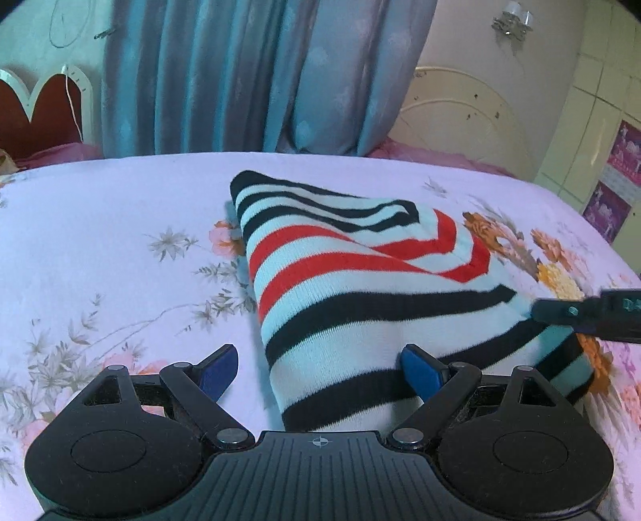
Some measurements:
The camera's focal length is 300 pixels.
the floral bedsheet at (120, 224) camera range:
9.6 inches
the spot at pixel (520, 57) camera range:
51.7 inches
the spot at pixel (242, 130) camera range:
49.6 inches
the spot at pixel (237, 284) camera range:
9.2 inches
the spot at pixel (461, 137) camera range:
65.3 inches
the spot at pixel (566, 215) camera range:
21.8 inches
